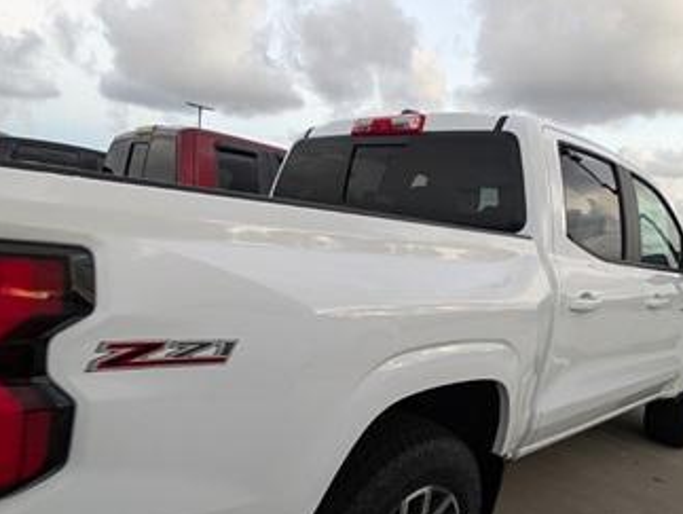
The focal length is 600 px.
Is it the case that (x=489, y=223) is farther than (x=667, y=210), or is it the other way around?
(x=667, y=210)

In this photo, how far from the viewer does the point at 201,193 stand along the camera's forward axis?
1.35m

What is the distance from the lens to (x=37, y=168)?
1.20m

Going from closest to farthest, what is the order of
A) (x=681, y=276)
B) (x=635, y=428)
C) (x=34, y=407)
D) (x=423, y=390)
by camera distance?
(x=34, y=407)
(x=423, y=390)
(x=681, y=276)
(x=635, y=428)

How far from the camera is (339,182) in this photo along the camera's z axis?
3.28 m

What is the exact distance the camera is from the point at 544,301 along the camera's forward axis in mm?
2394

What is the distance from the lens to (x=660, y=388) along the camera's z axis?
160 inches

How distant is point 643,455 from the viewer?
4.55m

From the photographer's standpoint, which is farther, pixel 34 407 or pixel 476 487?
pixel 476 487

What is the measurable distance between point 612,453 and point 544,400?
2.42 m

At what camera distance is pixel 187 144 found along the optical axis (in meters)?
6.21

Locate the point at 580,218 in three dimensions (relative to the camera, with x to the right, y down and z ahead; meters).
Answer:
(1.08, -0.16, 2.87)

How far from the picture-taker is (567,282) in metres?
2.56

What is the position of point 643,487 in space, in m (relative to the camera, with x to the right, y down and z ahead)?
(1.98, 1.53, 3.94)

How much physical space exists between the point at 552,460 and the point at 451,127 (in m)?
2.65

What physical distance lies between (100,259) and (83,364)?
0.20m

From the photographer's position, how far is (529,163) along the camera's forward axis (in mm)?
2577

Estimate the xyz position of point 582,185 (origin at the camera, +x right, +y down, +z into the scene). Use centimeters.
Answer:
(111, -32, 293)

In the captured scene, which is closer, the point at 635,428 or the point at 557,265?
the point at 557,265

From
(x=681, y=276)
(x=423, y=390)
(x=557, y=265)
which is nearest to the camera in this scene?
(x=423, y=390)

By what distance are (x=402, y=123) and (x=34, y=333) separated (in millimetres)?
2279

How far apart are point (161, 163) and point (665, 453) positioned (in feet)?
17.5

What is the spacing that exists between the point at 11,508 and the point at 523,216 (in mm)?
2091
